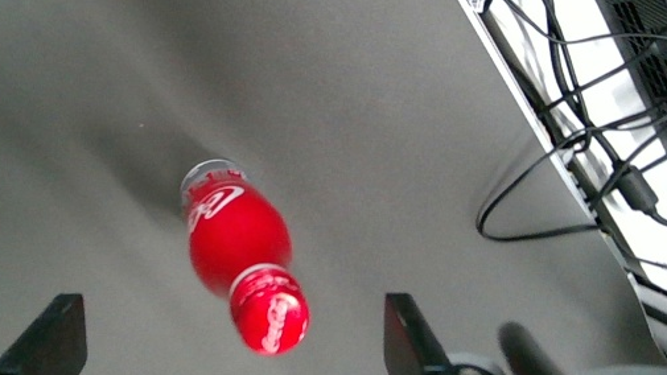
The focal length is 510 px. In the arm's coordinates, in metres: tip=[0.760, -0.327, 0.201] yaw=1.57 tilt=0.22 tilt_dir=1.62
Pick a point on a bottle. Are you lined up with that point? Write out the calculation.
Bottle: pixel (239, 239)
Where the gripper would land: (197, 211)
Offset right in the picture ~ 0.016 m
Offset up in the picture ~ -0.005 m
Picture right, in the arm's axes = (cos(yaw), sin(yaw)) = (cos(1.57), sin(1.57)) = (0.001, 1.000)
Picture up, in the arm's axes = (-sin(yaw), cos(yaw)) = (-1.000, 0.001)
Move = offset right * picture right + offset up * picture up = 0.016 * (0.001, 1.000) + (-0.005) * (-1.000, 0.001) = (0.005, 0.016) m
Target = tip + move = (0.760, -0.327) + (0.005, 0.016) = (0.765, -0.311) m
Distance to move = sqrt(0.005**2 + 0.016**2) = 0.017 m
Lined up (within 0.02 m)? 0.017 < 0.02, so yes
